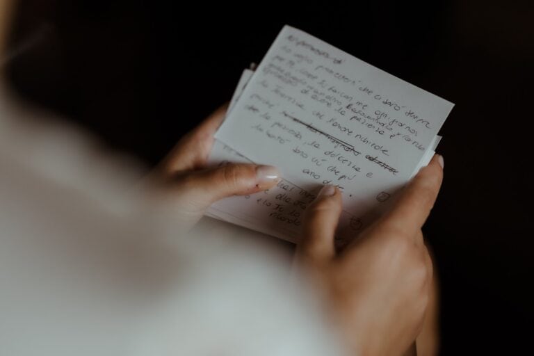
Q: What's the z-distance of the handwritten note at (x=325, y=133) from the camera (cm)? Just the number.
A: 49.3
